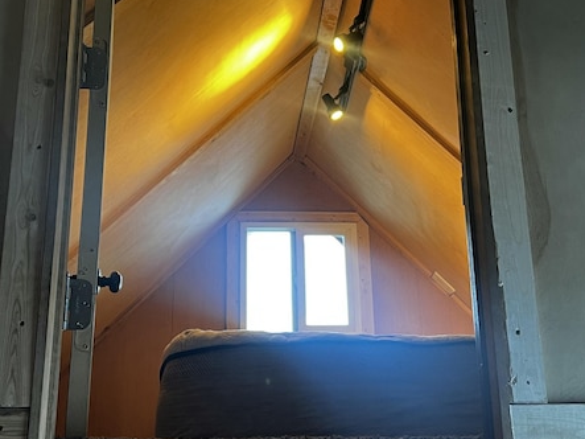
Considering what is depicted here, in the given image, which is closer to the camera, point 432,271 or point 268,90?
point 268,90

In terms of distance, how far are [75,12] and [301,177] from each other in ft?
11.9

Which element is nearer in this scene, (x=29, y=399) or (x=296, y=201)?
(x=29, y=399)

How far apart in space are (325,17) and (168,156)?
0.94m

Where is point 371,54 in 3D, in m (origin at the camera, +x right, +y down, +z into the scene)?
(0.33, -0.69, 3.35)

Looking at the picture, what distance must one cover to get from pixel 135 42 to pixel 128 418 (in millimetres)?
2730

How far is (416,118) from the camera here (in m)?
3.34

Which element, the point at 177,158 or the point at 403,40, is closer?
the point at 403,40

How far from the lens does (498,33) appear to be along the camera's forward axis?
163 centimetres

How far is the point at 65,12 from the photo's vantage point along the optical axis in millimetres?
1592

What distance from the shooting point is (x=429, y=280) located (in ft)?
16.4

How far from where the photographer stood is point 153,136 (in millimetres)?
3061

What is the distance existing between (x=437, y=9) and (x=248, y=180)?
7.64ft

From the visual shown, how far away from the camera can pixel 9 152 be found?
59.0 inches

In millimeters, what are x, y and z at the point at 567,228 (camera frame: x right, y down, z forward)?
(525, 16, 1520)

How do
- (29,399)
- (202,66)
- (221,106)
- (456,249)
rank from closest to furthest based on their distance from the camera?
(29,399) < (202,66) < (221,106) < (456,249)

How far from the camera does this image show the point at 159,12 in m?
2.38

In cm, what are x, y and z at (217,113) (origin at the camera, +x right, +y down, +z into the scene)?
(-33, -47, 351)

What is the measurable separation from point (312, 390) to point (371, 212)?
321cm

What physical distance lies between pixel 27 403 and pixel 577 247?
103cm

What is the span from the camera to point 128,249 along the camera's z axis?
382cm

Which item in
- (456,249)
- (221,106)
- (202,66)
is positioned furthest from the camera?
(456,249)

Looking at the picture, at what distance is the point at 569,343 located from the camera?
4.72 ft
